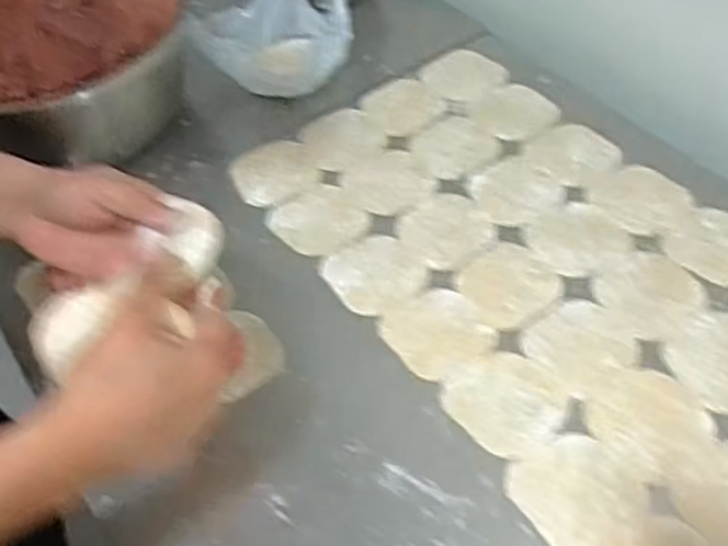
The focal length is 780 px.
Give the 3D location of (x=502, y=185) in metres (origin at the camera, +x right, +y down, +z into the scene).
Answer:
(0.131, -0.082, 0.730)

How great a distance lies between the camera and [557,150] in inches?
29.78

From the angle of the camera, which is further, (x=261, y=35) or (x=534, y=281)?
(x=261, y=35)

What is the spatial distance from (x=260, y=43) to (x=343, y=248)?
0.310m

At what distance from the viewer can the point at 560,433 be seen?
56.4 centimetres

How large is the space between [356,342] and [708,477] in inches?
10.84

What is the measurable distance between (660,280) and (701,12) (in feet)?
1.055

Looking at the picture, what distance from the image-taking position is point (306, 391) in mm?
604

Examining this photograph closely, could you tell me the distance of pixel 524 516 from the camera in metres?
0.527

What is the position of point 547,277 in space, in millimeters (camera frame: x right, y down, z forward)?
(156, 4, 657)

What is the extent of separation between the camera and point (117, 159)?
30.15 inches

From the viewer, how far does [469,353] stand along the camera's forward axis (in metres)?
0.615

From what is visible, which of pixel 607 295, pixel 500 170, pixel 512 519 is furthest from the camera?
pixel 500 170

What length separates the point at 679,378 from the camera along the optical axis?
584 mm

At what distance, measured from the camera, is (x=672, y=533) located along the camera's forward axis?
507 millimetres

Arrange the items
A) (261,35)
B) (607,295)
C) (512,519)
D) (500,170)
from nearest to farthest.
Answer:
(512,519), (607,295), (500,170), (261,35)

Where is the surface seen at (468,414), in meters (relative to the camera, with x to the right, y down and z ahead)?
(0.078, 0.106, 0.581)

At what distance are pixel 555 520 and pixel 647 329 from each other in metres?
0.180

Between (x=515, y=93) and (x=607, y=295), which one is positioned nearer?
(x=607, y=295)

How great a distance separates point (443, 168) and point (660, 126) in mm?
264

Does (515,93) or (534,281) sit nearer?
(534,281)

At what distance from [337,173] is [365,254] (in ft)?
0.354

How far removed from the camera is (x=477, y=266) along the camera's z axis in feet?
2.202
